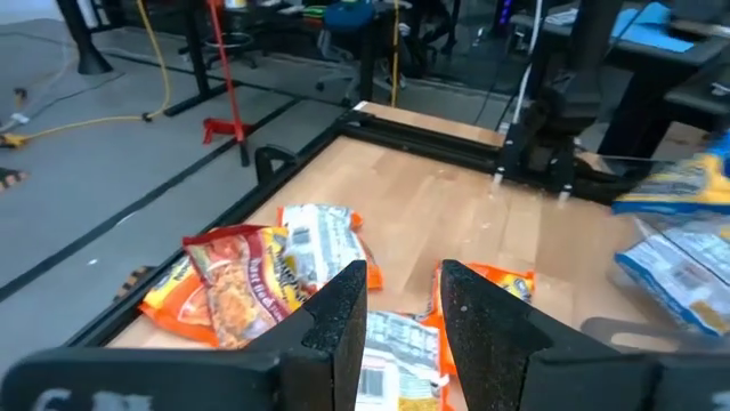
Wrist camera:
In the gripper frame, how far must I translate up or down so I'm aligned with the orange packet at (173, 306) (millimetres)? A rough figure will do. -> 162 mm down
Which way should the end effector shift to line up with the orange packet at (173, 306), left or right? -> left
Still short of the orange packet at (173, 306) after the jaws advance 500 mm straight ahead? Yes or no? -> no
